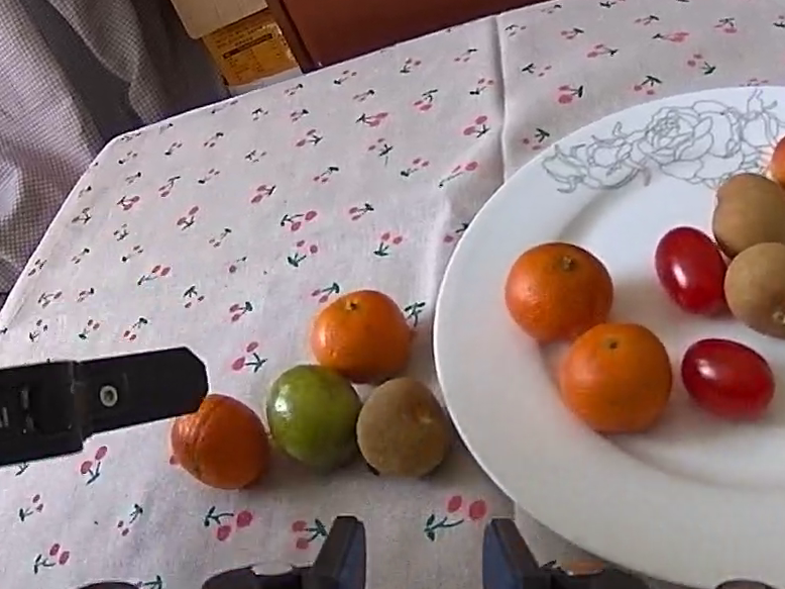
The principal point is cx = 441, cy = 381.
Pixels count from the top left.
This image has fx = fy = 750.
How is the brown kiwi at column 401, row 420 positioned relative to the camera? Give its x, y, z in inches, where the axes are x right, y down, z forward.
(-0.2, 0.7, 8.3)
